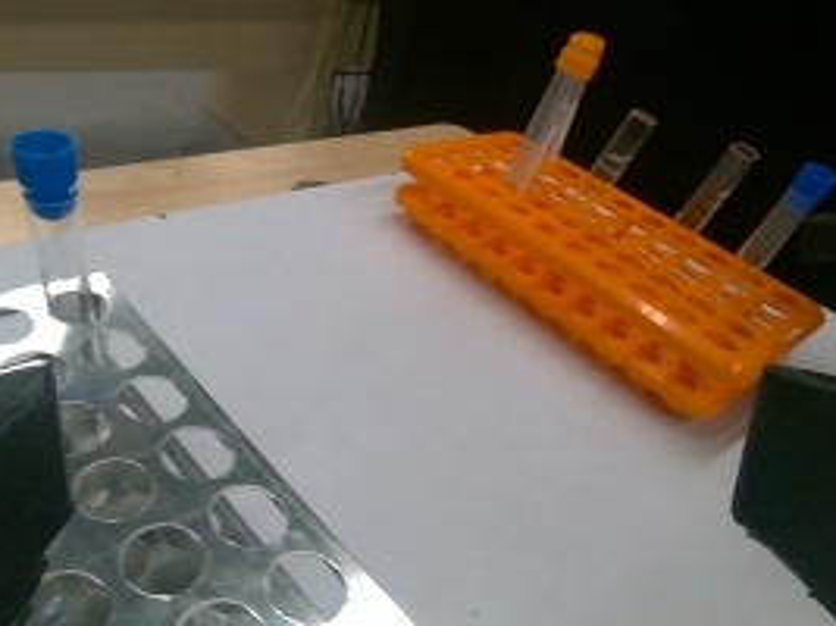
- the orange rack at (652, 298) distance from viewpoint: 35 centimetres
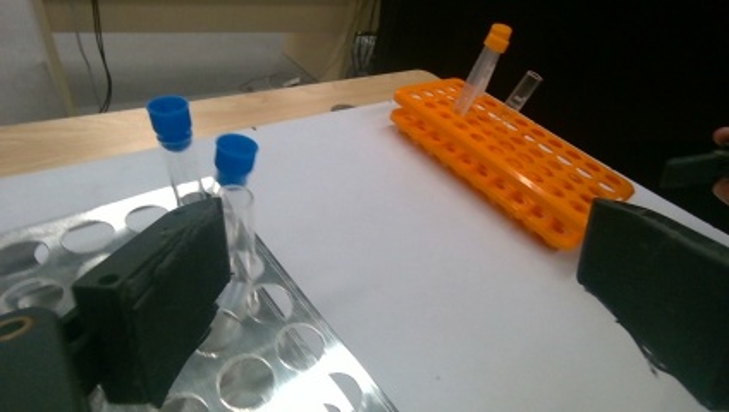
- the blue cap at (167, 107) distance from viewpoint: 15 centimetres
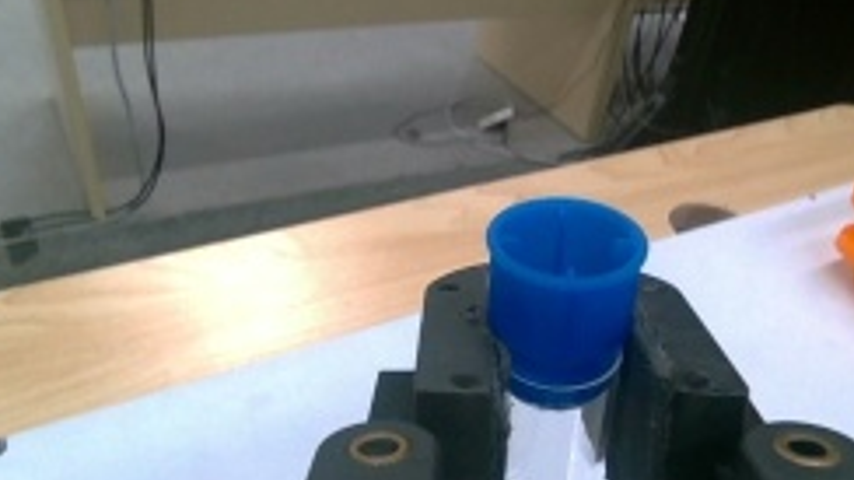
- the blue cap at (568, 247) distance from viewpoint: 10 centimetres
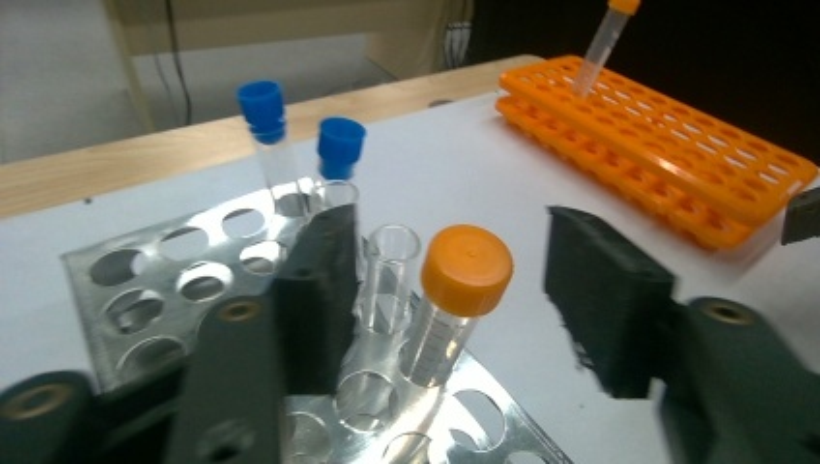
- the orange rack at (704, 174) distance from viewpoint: 30 centimetres
